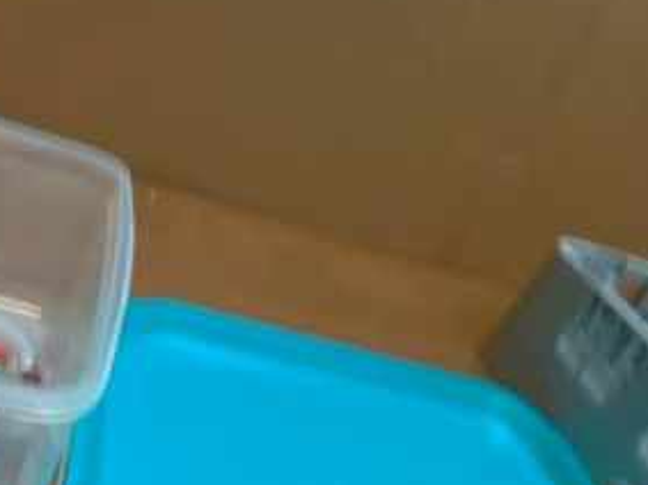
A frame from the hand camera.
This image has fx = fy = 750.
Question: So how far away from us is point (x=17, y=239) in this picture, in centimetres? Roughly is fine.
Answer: roughly 36 centimetres

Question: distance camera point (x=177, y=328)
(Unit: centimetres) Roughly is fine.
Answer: roughly 43 centimetres

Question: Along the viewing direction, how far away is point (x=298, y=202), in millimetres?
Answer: roughly 646 millimetres

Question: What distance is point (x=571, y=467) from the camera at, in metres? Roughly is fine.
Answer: roughly 0.46 metres

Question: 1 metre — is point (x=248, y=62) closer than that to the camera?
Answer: yes

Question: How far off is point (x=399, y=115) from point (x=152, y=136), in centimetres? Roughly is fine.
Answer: roughly 20 centimetres

